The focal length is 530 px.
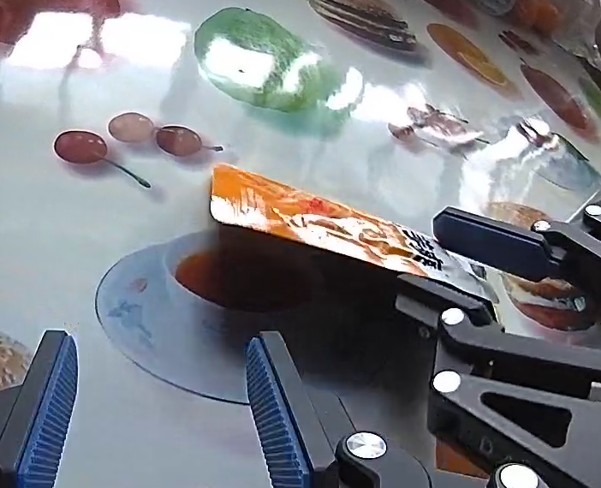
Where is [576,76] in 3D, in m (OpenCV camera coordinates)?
(0.330, -0.178, 0.527)

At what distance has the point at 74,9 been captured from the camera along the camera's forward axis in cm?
23.6

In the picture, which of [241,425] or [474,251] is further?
[474,251]

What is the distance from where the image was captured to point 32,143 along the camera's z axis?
7.09 inches

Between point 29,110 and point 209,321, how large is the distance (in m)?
0.11

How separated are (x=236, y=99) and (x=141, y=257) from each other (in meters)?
0.10

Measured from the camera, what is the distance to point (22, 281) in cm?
15.0

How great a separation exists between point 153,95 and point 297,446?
18.2 centimetres

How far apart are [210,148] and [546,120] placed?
31.9 centimetres

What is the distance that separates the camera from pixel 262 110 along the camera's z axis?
0.25m

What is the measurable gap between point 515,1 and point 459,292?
468 mm

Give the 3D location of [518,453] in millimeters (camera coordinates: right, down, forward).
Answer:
(56, 50, 115)

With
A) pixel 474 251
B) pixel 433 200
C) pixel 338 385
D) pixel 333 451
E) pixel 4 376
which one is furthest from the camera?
pixel 433 200

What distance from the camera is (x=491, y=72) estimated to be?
0.41 m

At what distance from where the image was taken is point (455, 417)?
5.08 inches

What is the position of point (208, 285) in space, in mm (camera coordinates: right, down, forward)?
(-32, 15, 181)

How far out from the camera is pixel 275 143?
0.779 ft

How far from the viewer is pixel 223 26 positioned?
0.28m

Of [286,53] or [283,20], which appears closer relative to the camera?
[286,53]

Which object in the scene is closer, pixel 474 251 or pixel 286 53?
pixel 474 251

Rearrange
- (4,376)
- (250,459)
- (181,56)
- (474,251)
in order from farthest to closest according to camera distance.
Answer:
(181,56) > (474,251) > (250,459) > (4,376)

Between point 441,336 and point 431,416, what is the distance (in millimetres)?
30

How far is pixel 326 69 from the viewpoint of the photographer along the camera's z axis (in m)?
0.29
